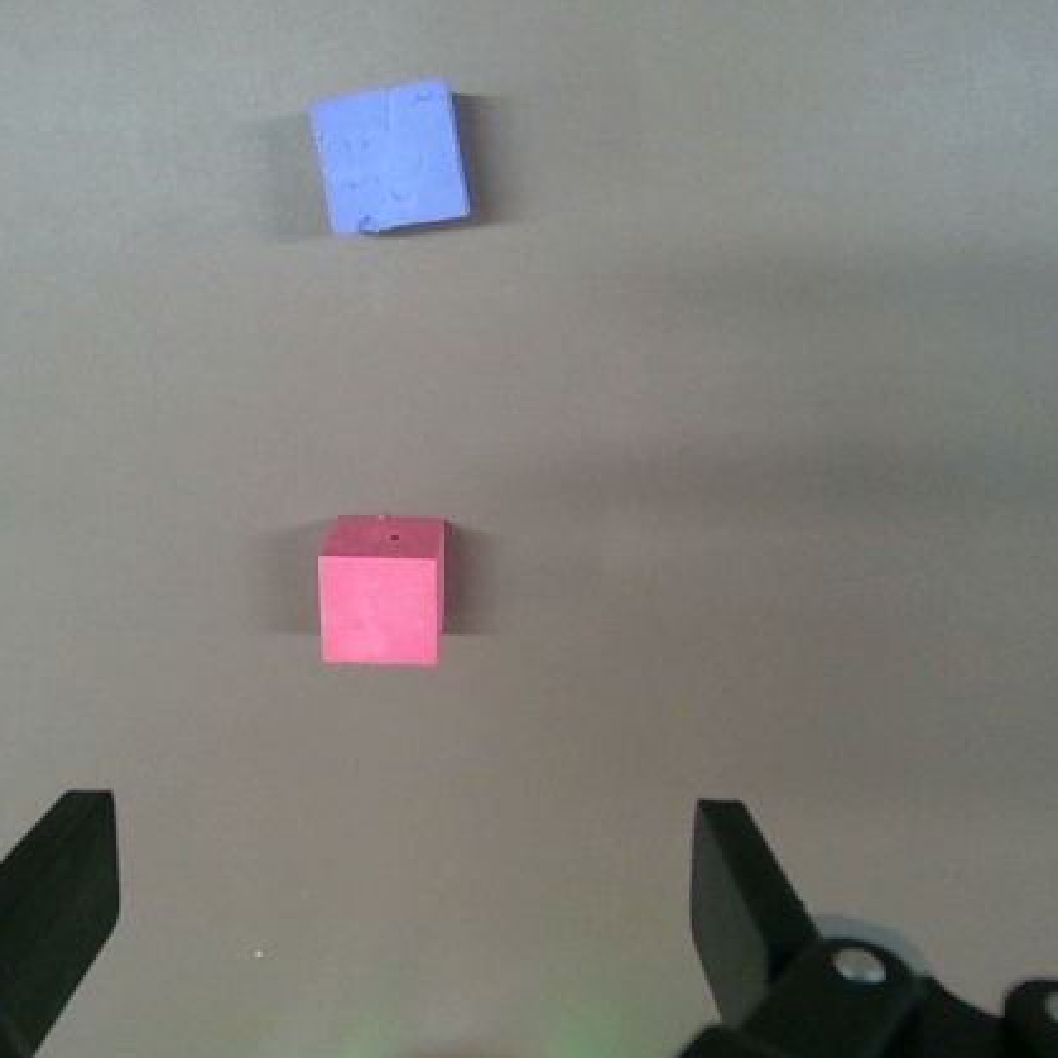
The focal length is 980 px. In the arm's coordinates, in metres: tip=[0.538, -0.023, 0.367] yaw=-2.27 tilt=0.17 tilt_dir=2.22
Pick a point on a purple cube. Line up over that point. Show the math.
Purple cube: pixel (390, 140)
Going straight down, the gripper lands at: (474, 423)
Gap right in the image ≈ -0.033 m
Gap up in the image ≈ 0.141 m
Image right, in the arm's axes = (cos(yaw), sin(yaw)) = (cos(-2.27), sin(-2.27)) = (-0.644, -0.765)
Image up, in the arm's axes = (-sin(yaw), cos(yaw)) = (0.765, -0.644)
Move = gap right · image right + gap up · image up = -0.033 · (-0.644, -0.765) + 0.141 · (0.765, -0.644) = (0.129, -0.066) m
New position = tip + move = (0.538, -0.023) + (0.129, -0.066) = (0.667, -0.089) m
Distance to move = √(0.129² + (-0.066)²) = 0.145 m
Lined up already (within 0.02 m)? 0.145 ≥ 0.02, so no
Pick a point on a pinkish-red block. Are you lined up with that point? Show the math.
Pinkish-red block: pixel (377, 561)
Going straight down, the gripper lands at: (474, 423)
Gap right in the image ≈ -0.048 m
Gap up in the image ≈ -0.058 m
Image right, in the arm's axes = (cos(yaw), sin(yaw)) = (cos(-2.27), sin(-2.27)) = (-0.644, -0.765)
Image up, in the arm's axes = (-sin(yaw), cos(yaw)) = (0.765, -0.644)
Move = gap right · image right + gap up · image up = -0.048 · (-0.644, -0.765) + (-0.058) · (0.765, -0.644) = (-0.013, 0.074) m
New position = tip + move = (0.538, -0.023) + (-0.013, 0.074) = (0.525, 0.051) m
Distance to move = √((-0.013)² + 0.074²) = 0.075 m
Lined up (within 0.02 m)? 0.075 ≥ 0.02, so no
